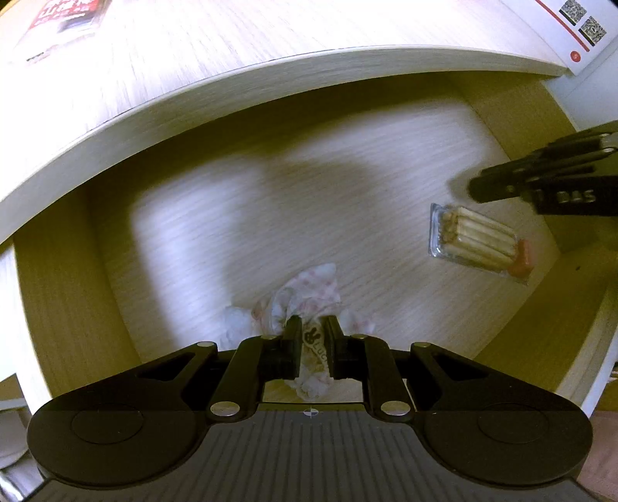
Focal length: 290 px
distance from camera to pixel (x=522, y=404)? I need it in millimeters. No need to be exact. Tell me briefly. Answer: It's roughly 50 mm from the lens.
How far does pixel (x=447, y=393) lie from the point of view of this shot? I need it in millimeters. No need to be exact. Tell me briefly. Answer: About 61 mm.
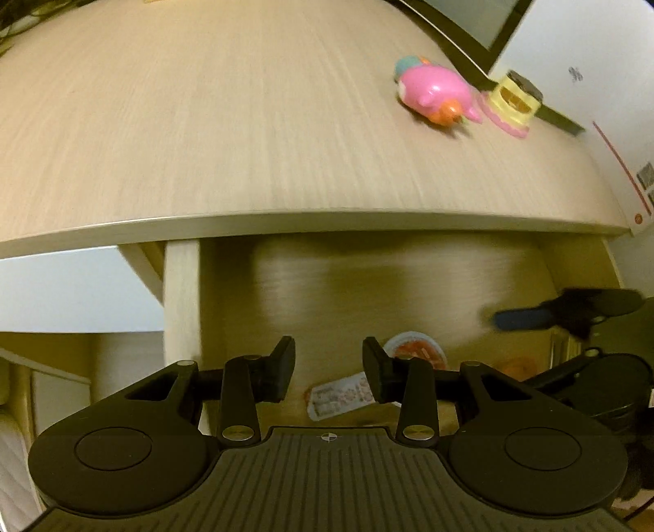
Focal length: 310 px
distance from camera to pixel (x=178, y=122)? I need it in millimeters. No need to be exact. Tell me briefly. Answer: It's roughly 159 mm from the lens.
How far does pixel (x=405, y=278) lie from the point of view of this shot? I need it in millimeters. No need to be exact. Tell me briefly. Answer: About 282 mm.
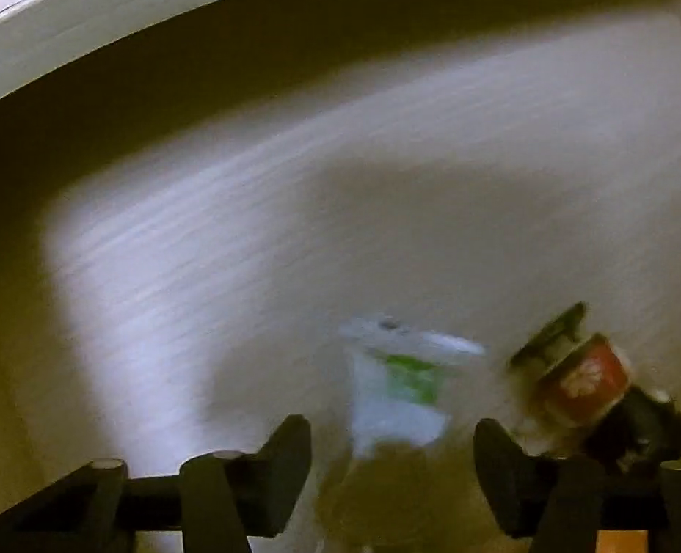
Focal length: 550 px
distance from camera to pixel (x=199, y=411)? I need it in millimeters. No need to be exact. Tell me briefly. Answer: It's roughly 166 mm from the lens.
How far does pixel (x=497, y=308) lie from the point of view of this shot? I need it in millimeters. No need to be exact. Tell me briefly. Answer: About 185 mm.
